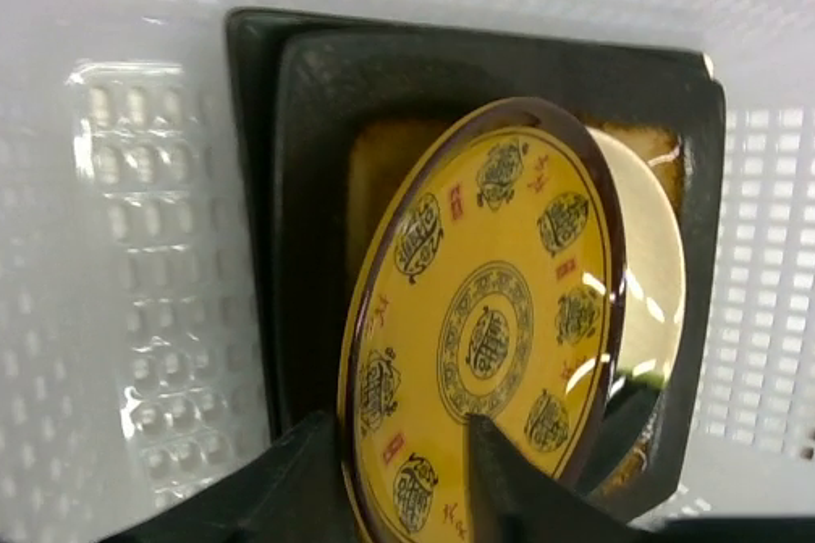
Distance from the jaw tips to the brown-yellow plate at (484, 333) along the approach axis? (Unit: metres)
The fingertips would come level with the brown-yellow plate at (484, 333) after a forward move of 0.054 m.
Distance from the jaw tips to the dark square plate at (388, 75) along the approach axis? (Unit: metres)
The fingertips would come level with the dark square plate at (388, 75) after a forward move of 0.085 m.
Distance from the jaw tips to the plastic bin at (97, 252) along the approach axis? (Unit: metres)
The fingertips would come level with the plastic bin at (97, 252) after a forward move of 0.050 m.
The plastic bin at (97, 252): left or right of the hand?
In this image, the plastic bin at (97, 252) sits on the gripper's left.
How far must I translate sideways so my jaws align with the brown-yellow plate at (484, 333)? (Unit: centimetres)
The left/right displacement of the brown-yellow plate at (484, 333) relative to the tool tip is 2.6 cm right.
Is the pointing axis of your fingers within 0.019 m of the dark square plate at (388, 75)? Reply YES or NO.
NO
